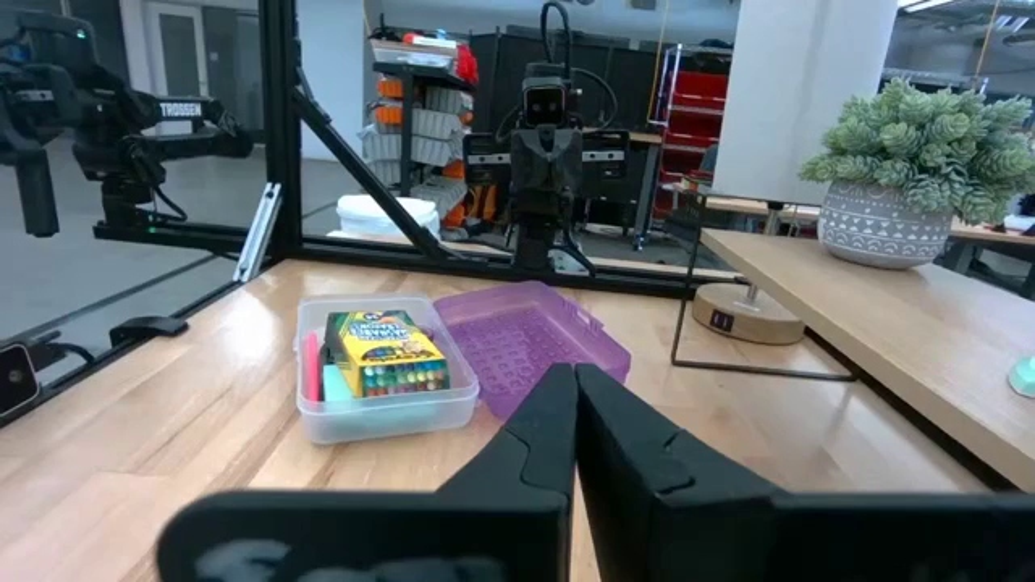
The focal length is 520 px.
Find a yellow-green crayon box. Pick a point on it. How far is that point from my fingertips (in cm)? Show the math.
Where the fingertips would meet: pixel (571, 382), depth ≈ 10.9 cm
Yellow-green crayon box: pixel (390, 361), depth ≈ 39.8 cm
Ahead = object depth - fingertip depth = 39.8 - 10.9 = 28.9 cm
Right of the fingertips ≈ -11.0 cm
Down from the fingertips ≈ 3.3 cm
Total distance = √(ahead² + right² + down²) = √(28.9² + (-11.0)² + 3.3²) = 31.1 cm
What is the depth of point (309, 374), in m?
0.413
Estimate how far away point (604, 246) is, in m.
3.648
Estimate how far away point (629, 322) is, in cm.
64.8
